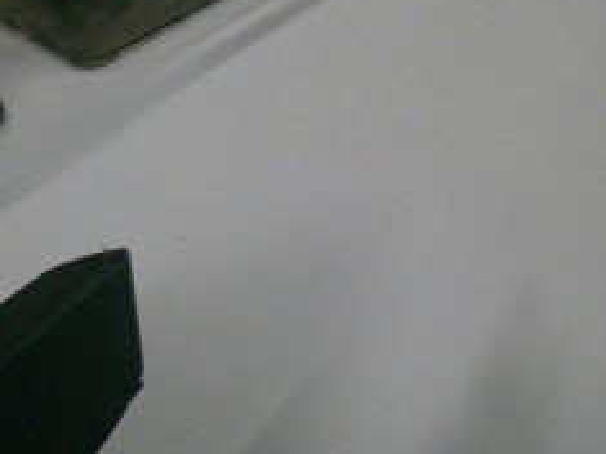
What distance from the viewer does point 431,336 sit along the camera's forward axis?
5.89 inches

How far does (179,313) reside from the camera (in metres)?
0.152

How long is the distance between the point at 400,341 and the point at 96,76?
153 millimetres

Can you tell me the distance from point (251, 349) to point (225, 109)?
100 mm

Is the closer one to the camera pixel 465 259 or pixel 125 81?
pixel 465 259

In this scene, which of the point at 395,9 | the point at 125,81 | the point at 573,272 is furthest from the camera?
the point at 395,9

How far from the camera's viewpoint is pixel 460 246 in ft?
0.562

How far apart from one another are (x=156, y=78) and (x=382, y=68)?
9.1 cm

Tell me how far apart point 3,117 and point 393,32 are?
0.529 ft

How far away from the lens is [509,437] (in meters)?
0.131

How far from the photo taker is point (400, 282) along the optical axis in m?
0.161

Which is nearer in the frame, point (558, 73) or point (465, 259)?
point (465, 259)

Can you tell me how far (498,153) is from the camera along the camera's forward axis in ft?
0.663

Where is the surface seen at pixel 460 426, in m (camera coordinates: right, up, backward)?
(0.039, -0.049, -0.133)

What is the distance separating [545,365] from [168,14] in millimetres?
190

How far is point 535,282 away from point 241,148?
106 mm

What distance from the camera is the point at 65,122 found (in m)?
0.201

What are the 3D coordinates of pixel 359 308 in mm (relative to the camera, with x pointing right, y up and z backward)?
(16, -23, -155)

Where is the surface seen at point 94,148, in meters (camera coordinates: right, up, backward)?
(-0.068, 0.026, -0.193)

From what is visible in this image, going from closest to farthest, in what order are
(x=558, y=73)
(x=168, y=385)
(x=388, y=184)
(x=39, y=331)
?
1. (x=39, y=331)
2. (x=168, y=385)
3. (x=388, y=184)
4. (x=558, y=73)

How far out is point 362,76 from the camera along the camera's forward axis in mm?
230

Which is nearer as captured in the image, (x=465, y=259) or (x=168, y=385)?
(x=168, y=385)

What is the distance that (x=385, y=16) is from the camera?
10.43 inches
